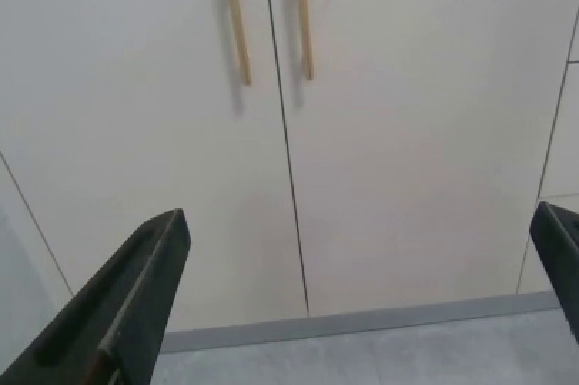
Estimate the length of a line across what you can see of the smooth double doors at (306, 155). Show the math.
Actual size ≈ 81.2 cm
Opposite edges: (3, 155), (544, 155)
Size in pixels = 544 − 3 = 541 px
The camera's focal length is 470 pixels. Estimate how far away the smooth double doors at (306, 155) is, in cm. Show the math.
Depth = focal length × actual size ÷ size in pixels = 470 × 81.2 ÷ 541 = 70.5 cm
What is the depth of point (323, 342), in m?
0.99
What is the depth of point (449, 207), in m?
0.80
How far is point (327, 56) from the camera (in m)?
0.63
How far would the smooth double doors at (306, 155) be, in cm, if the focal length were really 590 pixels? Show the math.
Depth = focal length × actual size ÷ size in pixels = 590 × 81.2 ÷ 541 = 88.6 cm
